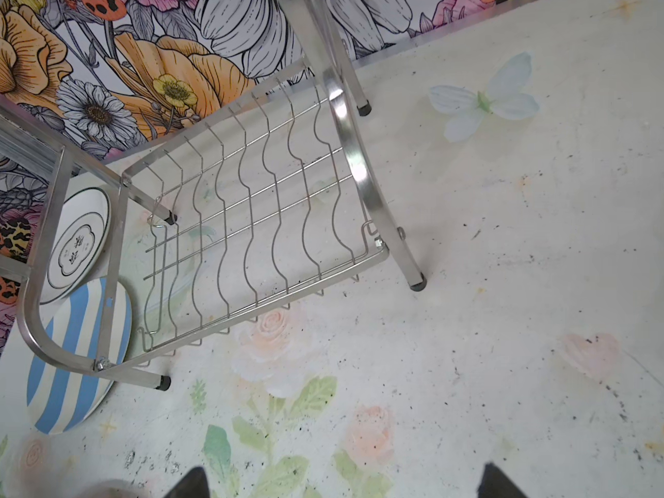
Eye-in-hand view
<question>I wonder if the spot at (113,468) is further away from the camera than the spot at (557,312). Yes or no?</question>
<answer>Yes</answer>
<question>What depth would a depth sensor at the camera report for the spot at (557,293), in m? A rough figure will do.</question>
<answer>About 0.26 metres</answer>
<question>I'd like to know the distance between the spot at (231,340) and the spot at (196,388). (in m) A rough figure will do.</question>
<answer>About 0.06 metres</answer>
